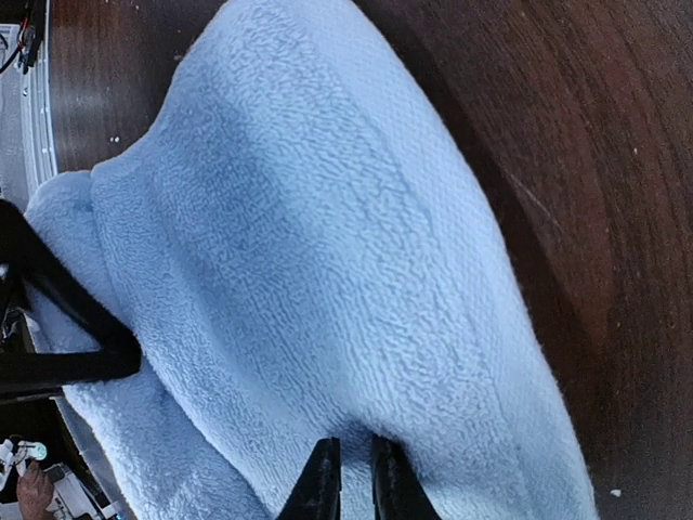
<question>How far back from the lens is the spot at pixel x=421, y=118 in millimeters?</question>
<answer>69 mm</answer>
<question>distance the spot at pixel x=371, y=13 and the spot at pixel x=389, y=222
In millimeters, please.</question>
<answer>51 mm</answer>
<question>From the camera's point of view, is the spot at pixel x=389, y=222 more than 40 mm away? Return a boolean.</question>
<answer>true</answer>
<question>is the spot at pixel x=132, y=51 behind the spot at pixel x=104, y=92 depth-wise
Return a boolean.</question>
<answer>false</answer>
<question>What's the depth of the spot at pixel x=200, y=189 in this frame in millimeters?</question>
<answer>100 mm</answer>
<question>what is distance of the spot at pixel x=371, y=13 to the camera
In millimeters, please.</question>
<answer>74 mm</answer>
<question>the depth at the spot at pixel x=280, y=480 in millimeters?</question>
<answer>103 mm</answer>
<question>Estimate the true distance between the spot at pixel x=421, y=118 and the spot at pixel x=200, y=189. In millimeters, please.</question>
<answer>67 mm</answer>
